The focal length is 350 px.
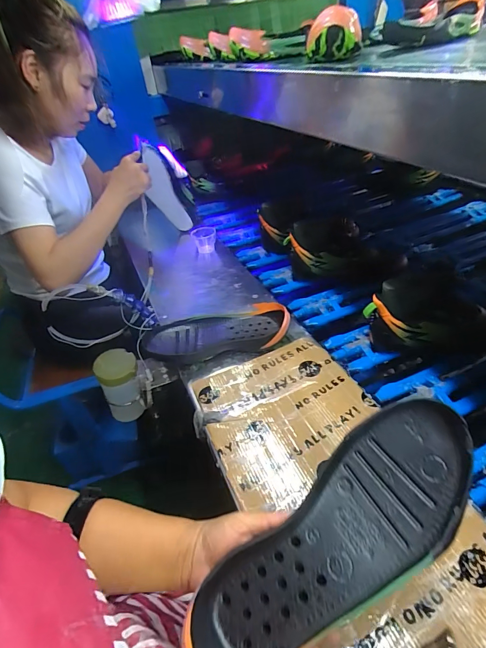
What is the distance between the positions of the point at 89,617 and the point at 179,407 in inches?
18.65

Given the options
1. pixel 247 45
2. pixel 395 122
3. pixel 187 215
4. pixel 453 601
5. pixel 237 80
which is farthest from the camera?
pixel 187 215

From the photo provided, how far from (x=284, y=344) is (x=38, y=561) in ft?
1.569

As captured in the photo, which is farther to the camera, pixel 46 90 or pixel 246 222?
pixel 246 222

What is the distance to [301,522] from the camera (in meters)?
0.303

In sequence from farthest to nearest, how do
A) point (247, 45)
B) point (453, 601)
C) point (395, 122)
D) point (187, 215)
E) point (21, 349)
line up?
point (21, 349)
point (187, 215)
point (247, 45)
point (395, 122)
point (453, 601)

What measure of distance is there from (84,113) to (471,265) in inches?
37.63

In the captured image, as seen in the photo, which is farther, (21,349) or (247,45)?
(21,349)

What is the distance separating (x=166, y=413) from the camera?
702 mm

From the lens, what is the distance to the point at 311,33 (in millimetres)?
566

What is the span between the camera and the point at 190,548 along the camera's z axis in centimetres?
33.1

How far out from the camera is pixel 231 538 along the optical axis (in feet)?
1.060

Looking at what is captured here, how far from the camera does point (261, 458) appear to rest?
0.467m

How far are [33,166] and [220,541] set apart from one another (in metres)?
0.771

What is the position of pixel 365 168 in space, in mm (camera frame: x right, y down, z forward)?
(454, -574, 1310)

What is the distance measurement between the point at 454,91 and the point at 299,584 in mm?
449

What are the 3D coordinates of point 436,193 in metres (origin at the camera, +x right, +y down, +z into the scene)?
(0.624, -0.421, 1.145)

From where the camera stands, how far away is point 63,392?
3.112 ft

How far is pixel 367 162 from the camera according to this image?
1.316 meters

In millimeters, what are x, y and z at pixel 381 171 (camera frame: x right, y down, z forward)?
(479, -525, 1225)

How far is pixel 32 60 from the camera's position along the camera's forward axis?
2.200 ft

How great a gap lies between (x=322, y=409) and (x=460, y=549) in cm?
21.4

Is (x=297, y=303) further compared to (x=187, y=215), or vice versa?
(x=187, y=215)
